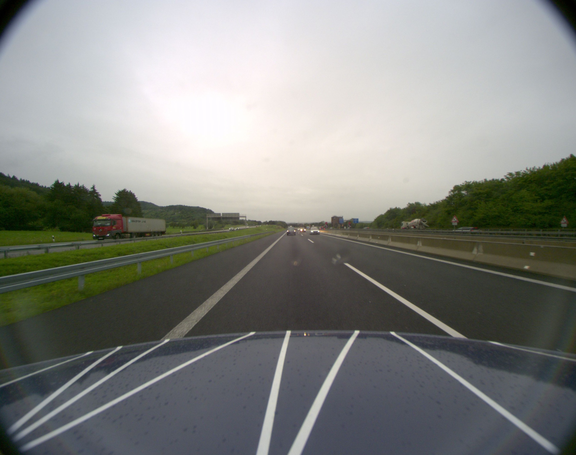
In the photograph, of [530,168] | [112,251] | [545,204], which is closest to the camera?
[112,251]

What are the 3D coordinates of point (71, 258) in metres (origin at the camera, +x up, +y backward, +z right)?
(-1.22, -8.79, -9.48)

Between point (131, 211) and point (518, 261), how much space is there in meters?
93.2

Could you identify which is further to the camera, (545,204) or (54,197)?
(54,197)

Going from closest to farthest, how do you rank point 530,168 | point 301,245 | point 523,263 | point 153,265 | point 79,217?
point 523,263 → point 153,265 → point 301,245 → point 530,168 → point 79,217

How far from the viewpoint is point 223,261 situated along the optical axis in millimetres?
10546

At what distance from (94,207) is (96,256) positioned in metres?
88.0

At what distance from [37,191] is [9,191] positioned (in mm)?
7339

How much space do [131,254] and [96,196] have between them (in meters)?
88.6

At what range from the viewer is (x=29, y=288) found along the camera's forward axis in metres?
4.18

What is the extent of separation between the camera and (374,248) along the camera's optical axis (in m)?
14.6

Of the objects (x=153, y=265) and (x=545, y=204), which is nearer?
(x=153, y=265)

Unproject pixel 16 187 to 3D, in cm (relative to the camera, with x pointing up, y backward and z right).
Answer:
(1275, -6154, -8284)

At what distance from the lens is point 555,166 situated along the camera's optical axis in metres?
41.4

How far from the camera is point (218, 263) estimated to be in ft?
32.7

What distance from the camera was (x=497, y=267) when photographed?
6872 millimetres

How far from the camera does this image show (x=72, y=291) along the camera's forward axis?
18.6 feet

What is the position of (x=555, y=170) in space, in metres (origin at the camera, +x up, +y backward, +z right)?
(11.70, -40.09, 52.80)

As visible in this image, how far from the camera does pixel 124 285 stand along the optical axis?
6161mm

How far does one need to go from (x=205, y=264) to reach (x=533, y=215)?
5560 cm

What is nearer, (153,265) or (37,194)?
(153,265)

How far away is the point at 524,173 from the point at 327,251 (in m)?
58.0

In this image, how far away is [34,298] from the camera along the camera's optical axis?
16.9ft
